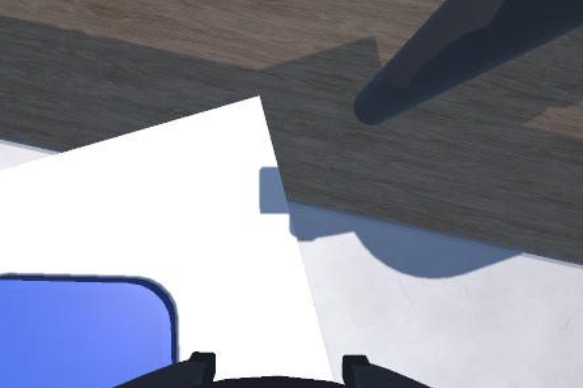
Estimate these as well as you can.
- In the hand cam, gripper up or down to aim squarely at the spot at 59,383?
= down
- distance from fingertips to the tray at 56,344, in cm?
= 19.0
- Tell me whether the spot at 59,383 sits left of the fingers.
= Yes
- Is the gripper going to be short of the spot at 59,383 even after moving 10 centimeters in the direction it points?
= Yes
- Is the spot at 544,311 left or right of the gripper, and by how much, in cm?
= right by 14.8
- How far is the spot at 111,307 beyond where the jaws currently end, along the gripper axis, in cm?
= 12.8
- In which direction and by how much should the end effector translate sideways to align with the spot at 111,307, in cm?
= left by 9.8
